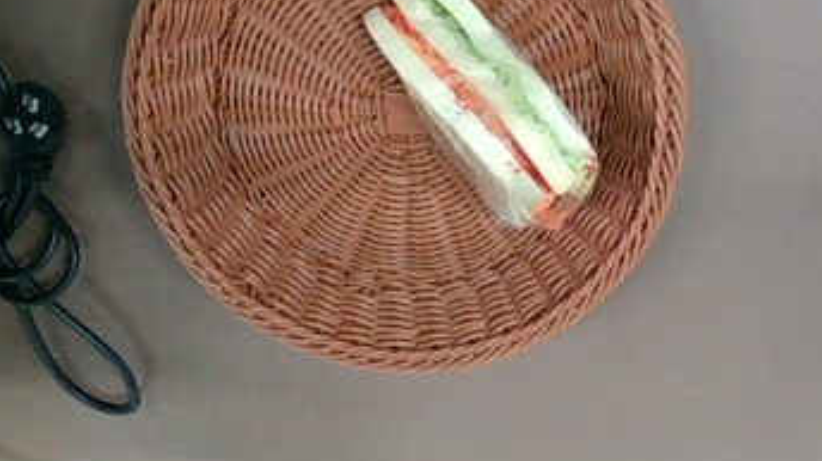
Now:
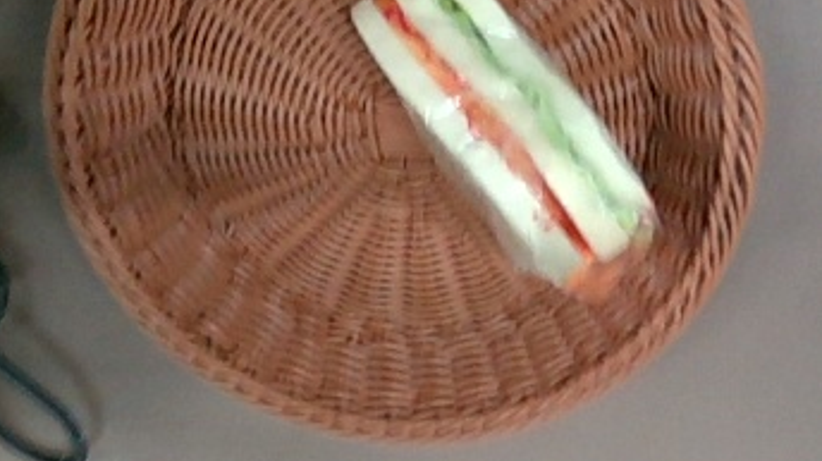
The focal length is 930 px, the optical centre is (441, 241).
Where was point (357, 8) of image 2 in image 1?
[368, 15]
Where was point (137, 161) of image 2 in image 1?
[192, 141]
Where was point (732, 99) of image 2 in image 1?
[661, 80]
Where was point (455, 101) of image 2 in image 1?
[445, 82]
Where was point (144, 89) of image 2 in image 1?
[198, 84]
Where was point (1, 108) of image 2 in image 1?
[78, 103]
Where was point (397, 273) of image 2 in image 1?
[401, 233]
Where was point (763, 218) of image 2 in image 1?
[698, 183]
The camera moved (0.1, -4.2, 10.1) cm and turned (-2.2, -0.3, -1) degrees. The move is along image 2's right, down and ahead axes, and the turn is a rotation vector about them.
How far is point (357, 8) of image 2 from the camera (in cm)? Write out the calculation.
In image 1: (368, 15)
Lens distortion: small
Corrected for the turn = (368, 15) rotated by (2.2, 0.3, 1) degrees = (376, -24)
Parallax in y = -24 - 8 = -32 px
Pixels from centre = -24 - 241 = -265 px
Depth = (focal length * move down - pixels from centre * move ahead) / parallax = (930 * (-4.2) - (-265) * 10.1) / (-32) = (-3906 - (-2676.5)) / (-32) = -1229.5 / (-32) = 38.4 cm
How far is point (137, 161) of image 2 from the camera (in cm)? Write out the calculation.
In image 1: (192, 141)
Lens distortion: small
Corrected for the turn = (192, 141) rotated by (2.2, 0.3, 1) degrees = (198, 101)
Parallax in x = 198 - 137 = 61 px
Pixels from centre = 198 - 441 = -243 px
Depth = (focal length * move right - pixels from centre * move ahead) / parallax = (930 * 0.1 - (-243) * 10.1) / 61 = (93 - (-2454.3)) / 61 = 2547.3 / 61 = 41.8 cm
